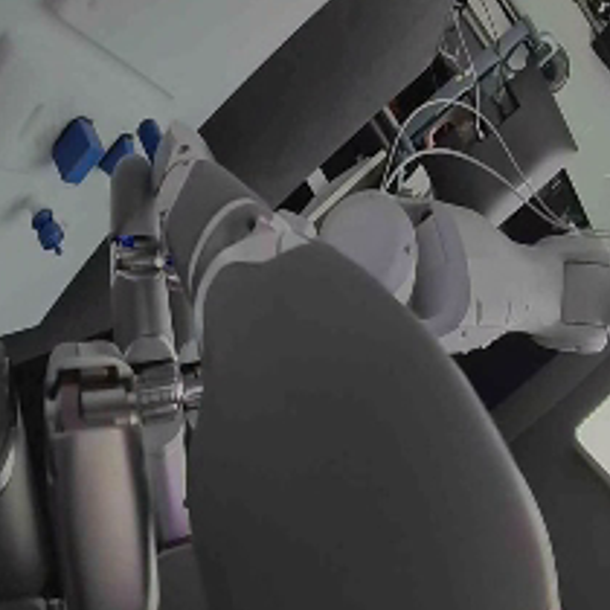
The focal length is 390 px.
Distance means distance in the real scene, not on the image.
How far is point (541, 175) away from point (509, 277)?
50.84 inches

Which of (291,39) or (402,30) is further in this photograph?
(402,30)

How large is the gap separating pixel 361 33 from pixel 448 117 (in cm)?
126.0

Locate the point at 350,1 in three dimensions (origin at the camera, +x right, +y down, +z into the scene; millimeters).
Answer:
(39, -192, 274)

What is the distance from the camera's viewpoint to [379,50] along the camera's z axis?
40.6 centimetres

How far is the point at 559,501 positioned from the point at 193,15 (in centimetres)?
276.7

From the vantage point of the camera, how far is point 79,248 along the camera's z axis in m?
0.276

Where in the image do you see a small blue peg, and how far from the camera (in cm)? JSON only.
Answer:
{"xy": [74, 143], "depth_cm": 15.9}

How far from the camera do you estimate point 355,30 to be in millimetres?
325

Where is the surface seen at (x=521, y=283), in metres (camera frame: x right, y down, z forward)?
(0.210, -0.017, 0.348)

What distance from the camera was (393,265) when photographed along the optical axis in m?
0.259

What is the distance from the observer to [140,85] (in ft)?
0.598

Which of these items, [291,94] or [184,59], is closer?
[184,59]

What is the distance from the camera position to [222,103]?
0.882ft

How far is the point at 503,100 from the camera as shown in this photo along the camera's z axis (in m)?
1.328

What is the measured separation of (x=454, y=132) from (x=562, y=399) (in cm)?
199.0

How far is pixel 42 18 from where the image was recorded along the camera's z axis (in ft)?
0.358
